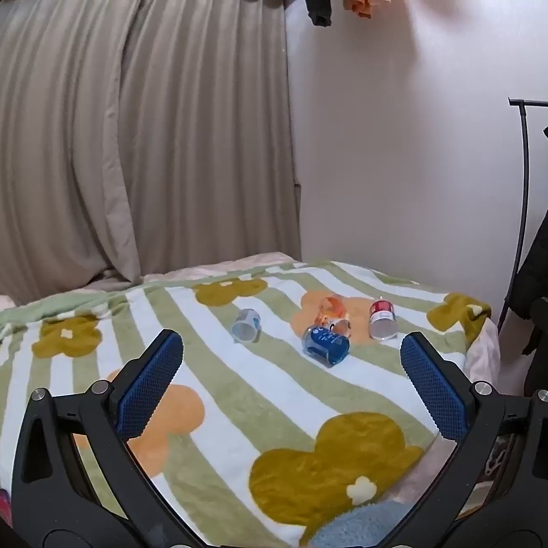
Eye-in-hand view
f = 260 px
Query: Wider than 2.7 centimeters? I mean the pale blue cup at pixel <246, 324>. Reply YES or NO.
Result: YES.
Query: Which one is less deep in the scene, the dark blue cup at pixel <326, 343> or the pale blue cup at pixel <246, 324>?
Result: The dark blue cup is nearer the lens.
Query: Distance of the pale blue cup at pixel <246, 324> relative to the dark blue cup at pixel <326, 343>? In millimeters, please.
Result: It's about 185 millimeters.
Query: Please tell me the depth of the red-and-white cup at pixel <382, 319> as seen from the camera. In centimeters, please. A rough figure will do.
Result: Looks like 55 centimeters.
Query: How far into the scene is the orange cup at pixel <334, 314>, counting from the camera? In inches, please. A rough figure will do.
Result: About 24 inches.
